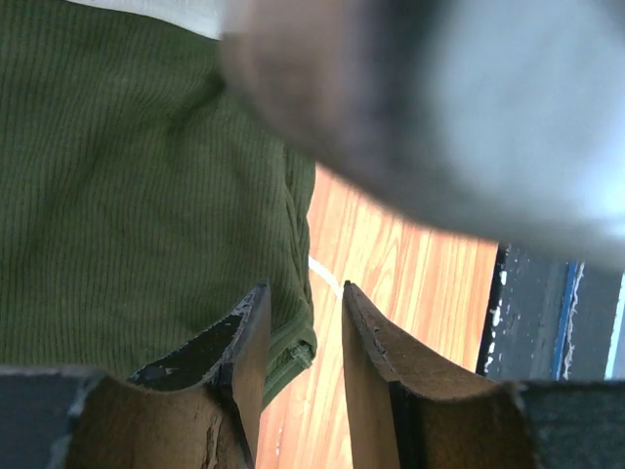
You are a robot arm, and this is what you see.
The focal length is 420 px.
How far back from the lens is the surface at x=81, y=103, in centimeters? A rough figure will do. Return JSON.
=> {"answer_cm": 13}
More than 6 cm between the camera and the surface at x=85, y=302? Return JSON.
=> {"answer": true}
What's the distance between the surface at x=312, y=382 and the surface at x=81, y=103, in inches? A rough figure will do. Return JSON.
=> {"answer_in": 6}
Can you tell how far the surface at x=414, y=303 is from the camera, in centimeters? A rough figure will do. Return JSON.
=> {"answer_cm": 21}
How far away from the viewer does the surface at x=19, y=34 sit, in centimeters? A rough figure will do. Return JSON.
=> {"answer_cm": 12}
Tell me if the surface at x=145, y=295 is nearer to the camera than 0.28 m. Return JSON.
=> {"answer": true}
